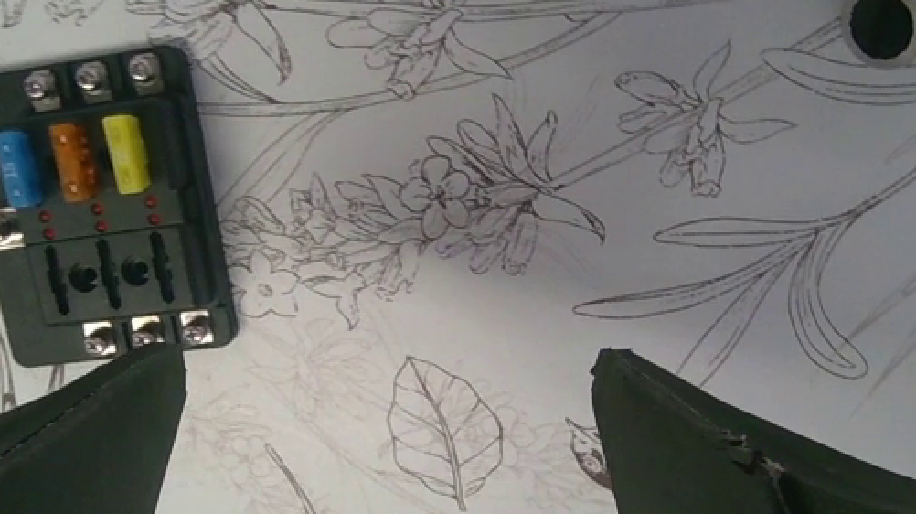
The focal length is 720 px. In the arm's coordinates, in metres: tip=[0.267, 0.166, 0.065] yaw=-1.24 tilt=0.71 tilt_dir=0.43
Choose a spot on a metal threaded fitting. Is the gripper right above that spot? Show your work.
Metal threaded fitting: pixel (911, 6)
Where the gripper would land: (398, 304)
Error right in the picture ≈ 0.107 m
Error up in the picture ≈ 0.071 m
Picture right, in the arm's axes = (cos(yaw), sin(yaw)) = (cos(-1.24), sin(-1.24)) = (0.325, -0.946)
Picture up, in the arm's axes = (-sin(yaw), cos(yaw)) = (0.946, 0.325)
Move = error right * picture right + error up * picture up = 0.107 * (0.325, -0.946) + 0.071 * (0.946, 0.325) = (0.102, -0.078) m
Target = tip + move = (0.267, 0.166) + (0.102, -0.078) = (0.369, 0.088) m
Distance to move = sqrt(0.102^2 + (-0.078)^2) = 0.128 m
Lined up (within 0.02 m)? 0.128 >= 0.02, so no
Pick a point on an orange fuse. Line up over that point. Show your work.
Orange fuse: pixel (70, 136)
Where the gripper would land: (398, 304)
Error right in the picture ≈ -0.079 m
Error up in the picture ≈ 0.048 m
Picture right, in the arm's axes = (cos(yaw), sin(yaw)) = (cos(-1.24), sin(-1.24)) = (0.325, -0.946)
Picture up, in the arm's axes = (-sin(yaw), cos(yaw)) = (0.946, 0.325)
Move = error right * picture right + error up * picture up = -0.079 * (0.325, -0.946) + 0.048 * (0.946, 0.325) = (0.020, 0.090) m
Target = tip + move = (0.267, 0.166) + (0.020, 0.090) = (0.287, 0.256) m
Distance to move = sqrt(0.020^2 + 0.090^2) = 0.092 m
Lined up before the move (within 0.02 m)? 0.092 >= 0.02, so no
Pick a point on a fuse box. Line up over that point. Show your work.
Fuse box: pixel (94, 227)
Where the gripper would land: (398, 304)
Error right in the picture ≈ -0.079 m
Error up in the picture ≈ 0.025 m
Picture right, in the arm's axes = (cos(yaw), sin(yaw)) = (cos(-1.24), sin(-1.24)) = (0.325, -0.946)
Picture up, in the arm's axes = (-sin(yaw), cos(yaw)) = (0.946, 0.325)
Move = error right * picture right + error up * picture up = -0.079 * (0.325, -0.946) + 0.025 * (0.946, 0.325) = (-0.002, 0.083) m
Target = tip + move = (0.267, 0.166) + (-0.002, 0.083) = (0.265, 0.249) m
Distance to move = sqrt((-0.002)^2 + 0.083^2) = 0.083 m
Lined up before the move (within 0.02 m)? 0.083 >= 0.02, so no
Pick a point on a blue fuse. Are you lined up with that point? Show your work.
Blue fuse: pixel (13, 145)
Where the gripper would land: (398, 304)
Error right in the picture ≈ -0.093 m
Error up in the picture ≈ 0.047 m
Picture right, in the arm's axes = (cos(yaw), sin(yaw)) = (cos(-1.24), sin(-1.24)) = (0.325, -0.946)
Picture up, in the arm's axes = (-sin(yaw), cos(yaw)) = (0.946, 0.325)
Move = error right * picture right + error up * picture up = -0.093 * (0.325, -0.946) + 0.047 * (0.946, 0.325) = (0.014, 0.103) m
Target = tip + move = (0.267, 0.166) + (0.014, 0.103) = (0.281, 0.269) m
Distance to move = sqrt(0.014^2 + 0.103^2) = 0.104 m
Lined up (within 0.02 m)? 0.104 >= 0.02, so no
